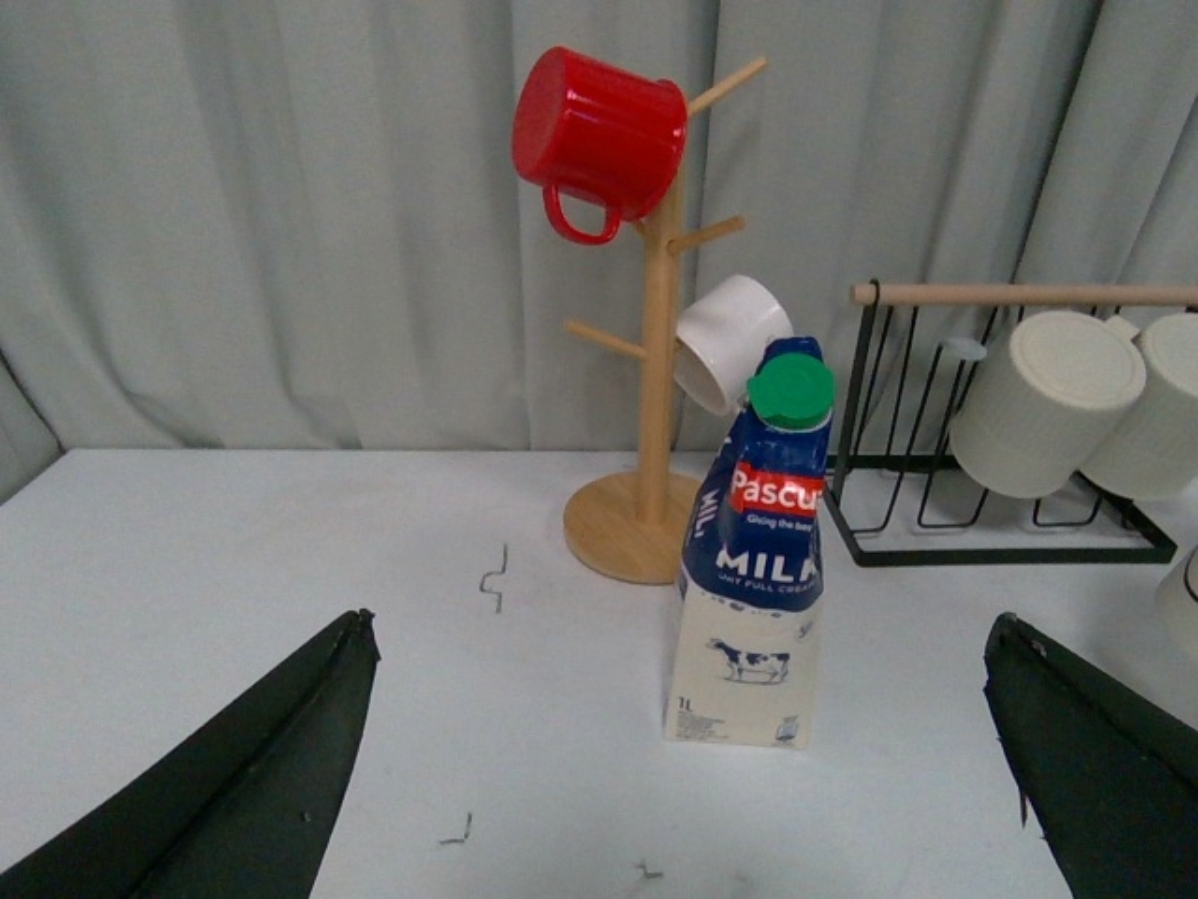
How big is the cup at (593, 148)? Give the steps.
Physical size ≈ 8.4 cm
Edges: (565, 236), (619, 70)
Apparent size = √((619 - 565)² + (236 - 70)²) = 175 px
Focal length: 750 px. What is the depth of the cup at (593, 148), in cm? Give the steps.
Distance = focal length · physical size / apparent size = 750 · 8.4 / 175 = 36.0 cm
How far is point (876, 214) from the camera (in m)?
0.526
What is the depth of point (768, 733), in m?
0.377
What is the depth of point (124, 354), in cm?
58.0
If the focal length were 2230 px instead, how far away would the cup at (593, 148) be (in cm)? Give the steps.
Distance = focal length · physical size / apparent size = 2230 · 8.4 / 175 = 107.0 cm
